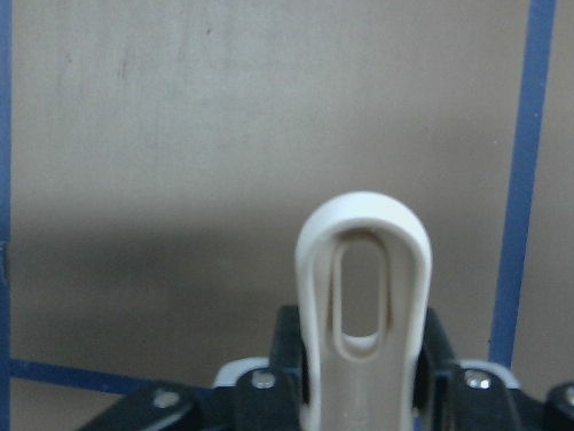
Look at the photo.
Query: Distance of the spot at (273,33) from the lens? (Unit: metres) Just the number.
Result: 0.24
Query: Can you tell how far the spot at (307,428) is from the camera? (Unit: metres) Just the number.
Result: 0.14
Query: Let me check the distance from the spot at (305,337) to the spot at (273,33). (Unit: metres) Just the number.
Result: 0.16
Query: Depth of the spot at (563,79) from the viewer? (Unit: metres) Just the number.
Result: 0.21
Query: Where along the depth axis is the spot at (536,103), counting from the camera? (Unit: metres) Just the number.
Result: 0.22
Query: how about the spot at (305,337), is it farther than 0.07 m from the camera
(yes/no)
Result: Yes.
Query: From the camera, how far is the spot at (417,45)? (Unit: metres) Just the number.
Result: 0.23
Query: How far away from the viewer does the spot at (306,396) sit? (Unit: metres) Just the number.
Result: 0.13
